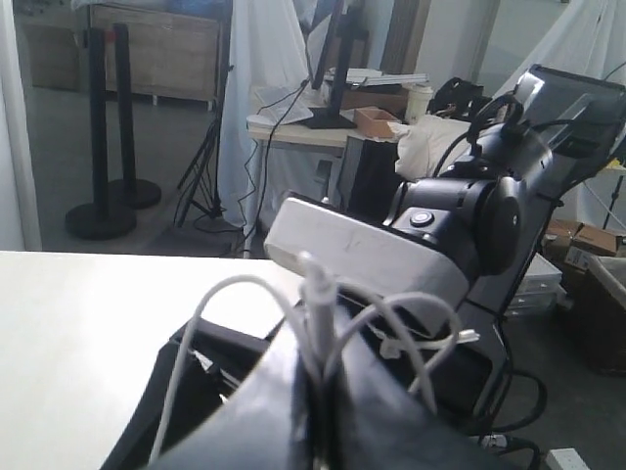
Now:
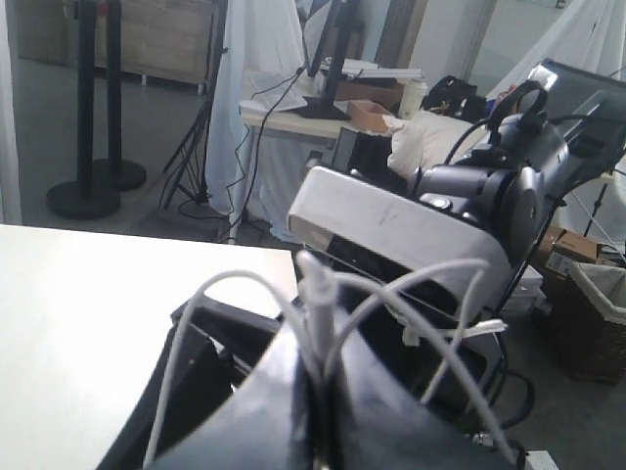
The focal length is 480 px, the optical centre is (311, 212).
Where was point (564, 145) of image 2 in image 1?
[548, 151]
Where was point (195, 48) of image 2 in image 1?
[202, 65]
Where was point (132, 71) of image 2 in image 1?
[143, 93]
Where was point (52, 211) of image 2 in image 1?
[70, 233]
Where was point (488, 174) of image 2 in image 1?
[469, 186]
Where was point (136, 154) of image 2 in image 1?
[150, 173]
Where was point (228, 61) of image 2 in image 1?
[234, 78]
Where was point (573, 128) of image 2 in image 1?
[559, 133]
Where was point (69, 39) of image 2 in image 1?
[81, 65]
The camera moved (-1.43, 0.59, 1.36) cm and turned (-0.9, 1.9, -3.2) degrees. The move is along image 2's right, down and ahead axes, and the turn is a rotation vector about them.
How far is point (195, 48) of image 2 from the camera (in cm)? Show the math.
In image 1: (202, 65)
Lens distortion: small
With the camera's turn undone = (202, 65) rotated by (0.9, -1.9, 3.2) degrees = (193, 49)
Shift in x = 193 - 195 = -2 px, too small to triangulate
Depth ≈ 427.6 cm
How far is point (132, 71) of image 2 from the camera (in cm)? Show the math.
In image 1: (143, 93)
Lens distortion: small
With the camera's turn undone = (143, 93) rotated by (0.9, -1.9, 3.2) degrees = (131, 74)
Shift in y = 74 - 71 = 3 px, too small to triangulate
Depth ≈ 426.0 cm
